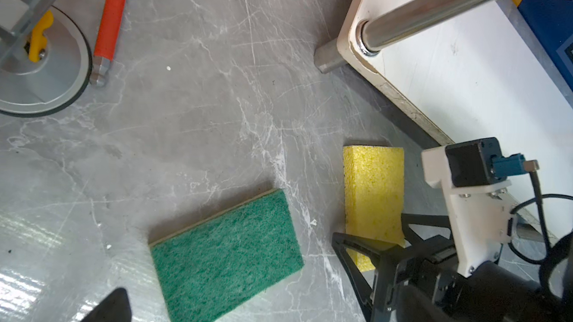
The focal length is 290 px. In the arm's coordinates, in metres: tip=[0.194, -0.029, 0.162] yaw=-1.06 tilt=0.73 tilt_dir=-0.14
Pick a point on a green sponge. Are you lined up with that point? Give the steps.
Green sponge: at (230, 255)
Going straight down, the gripper lands at: (175, 225)
Error right in the picture ≈ 0.038 m
Error up in the picture ≈ -0.022 m
Picture right, in the arm's axes = (cos(yaw), sin(yaw)) = (cos(-1.06), sin(-1.06)) = (0.489, -0.872)
Picture up, in the arm's axes = (-sin(yaw), cos(yaw)) = (0.872, 0.489)
Move = error right * picture right + error up * picture up = 0.038 * (0.489, -0.872) + (-0.022) * (0.872, 0.489) = (-0.001, -0.044) m
Target = tip + move = (0.194, -0.029) + (-0.001, -0.044) = (0.193, -0.073) m
Distance to move = sqrt((-0.001)^2 + (-0.044)^2) = 0.044 m
Lined up (within 0.02 m)? 0.044 >= 0.02, so no
